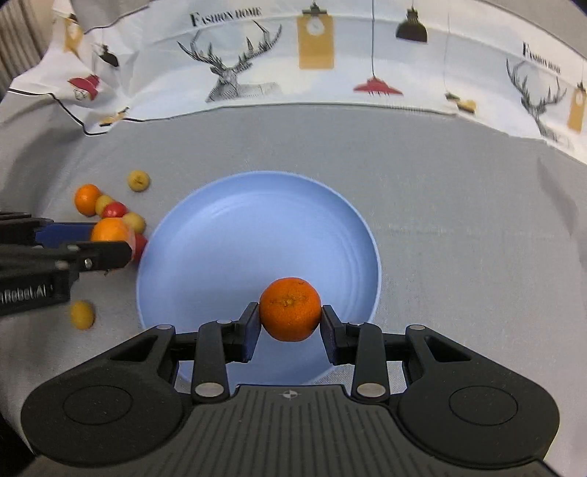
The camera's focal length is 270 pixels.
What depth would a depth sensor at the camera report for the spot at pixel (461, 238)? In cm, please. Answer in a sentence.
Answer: The estimated depth of the spot at pixel (461, 238) from the camera is 23.6 cm.
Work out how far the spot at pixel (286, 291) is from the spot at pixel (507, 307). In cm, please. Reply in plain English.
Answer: Straight-line distance, the spot at pixel (286, 291) to the spot at pixel (507, 307): 21.8 cm.
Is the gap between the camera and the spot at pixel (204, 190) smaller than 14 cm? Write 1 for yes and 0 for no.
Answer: 0
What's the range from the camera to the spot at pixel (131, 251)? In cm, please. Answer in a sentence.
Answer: The camera is separated from the spot at pixel (131, 251) by 15.9 cm.
